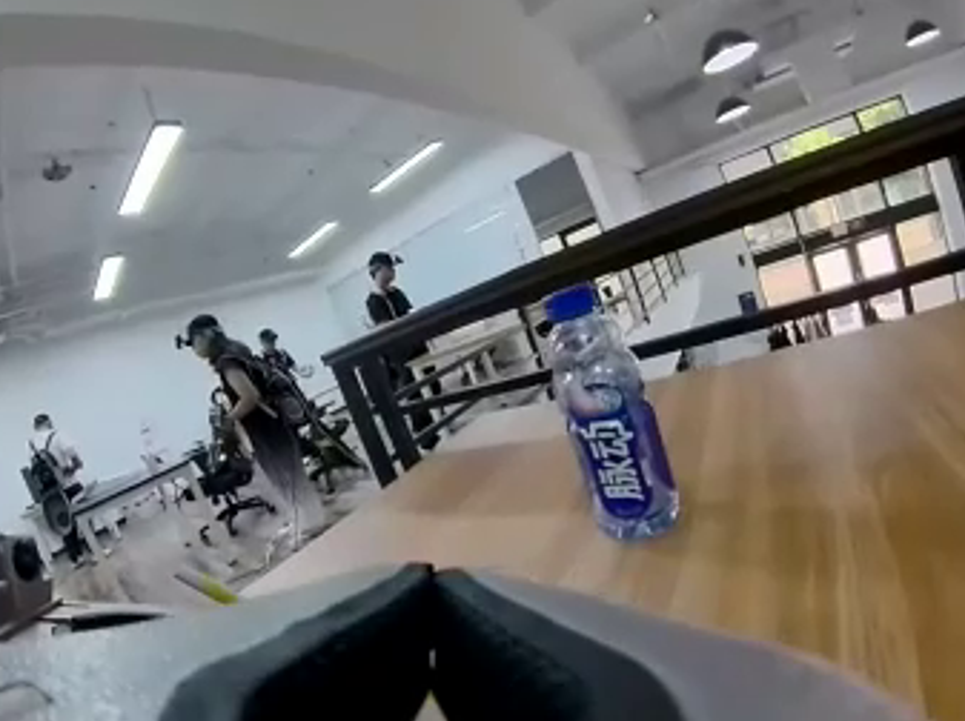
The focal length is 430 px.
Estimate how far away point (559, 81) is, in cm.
366.7
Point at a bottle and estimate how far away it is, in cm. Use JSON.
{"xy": [608, 416], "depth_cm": 29.8}
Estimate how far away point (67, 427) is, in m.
4.644
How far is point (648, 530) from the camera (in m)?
0.305
